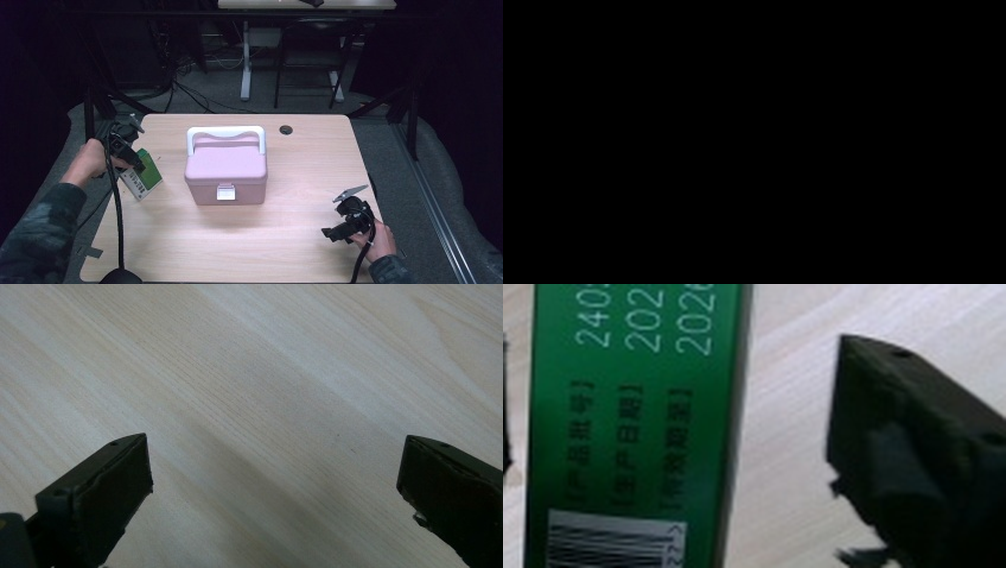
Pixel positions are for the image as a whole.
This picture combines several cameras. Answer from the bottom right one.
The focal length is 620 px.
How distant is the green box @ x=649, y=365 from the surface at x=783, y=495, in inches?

6.4 inches

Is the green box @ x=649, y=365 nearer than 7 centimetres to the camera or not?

No

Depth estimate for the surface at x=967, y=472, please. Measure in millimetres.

79 millimetres

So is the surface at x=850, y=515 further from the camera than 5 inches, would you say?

Yes

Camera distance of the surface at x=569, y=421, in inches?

3.6 inches

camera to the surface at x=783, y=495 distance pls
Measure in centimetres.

24.7 centimetres

